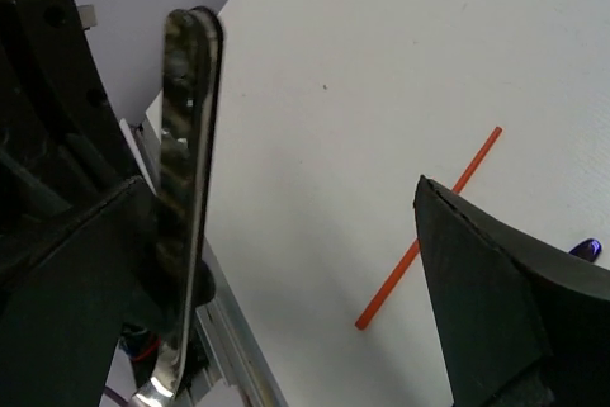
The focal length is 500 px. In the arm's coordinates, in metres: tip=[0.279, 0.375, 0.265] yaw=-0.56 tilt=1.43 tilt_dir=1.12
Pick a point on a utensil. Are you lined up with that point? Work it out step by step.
Utensil: at (184, 154)
Going straight down, the gripper lands at: (282, 190)
Offset right in the image ≈ -0.001 m
Offset up in the image ≈ -0.002 m
Image right, in the arm's axes = (cos(yaw), sin(yaw)) = (cos(-0.56), sin(-0.56)) = (0.847, -0.531)
Image up, in the arm's axes = (-sin(yaw), cos(yaw)) = (0.531, 0.847)
Move = offset right × image right + offset up × image up = -0.001 × (0.847, -0.531) + (-0.002) × (0.531, 0.847) = (-0.002, -0.001) m
Goal = tip + move = (0.279, 0.375) + (-0.002, -0.001) = (0.277, 0.374) m
Length of the move = √((-0.002)² + (-0.001)²) = 0.002 m
Lined up (within 0.02 m)? 0.002 < 0.02, so yes
